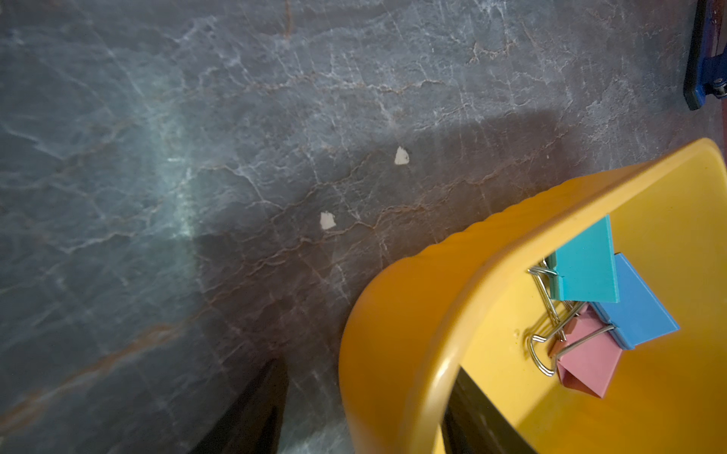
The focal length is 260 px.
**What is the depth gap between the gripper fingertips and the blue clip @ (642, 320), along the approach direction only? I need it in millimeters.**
Something like 62 mm.

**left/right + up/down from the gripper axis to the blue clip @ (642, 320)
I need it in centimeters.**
To line the gripper up with the blue clip @ (642, 320) in its own frame, it should move 18.9 cm to the right and 4.3 cm down.

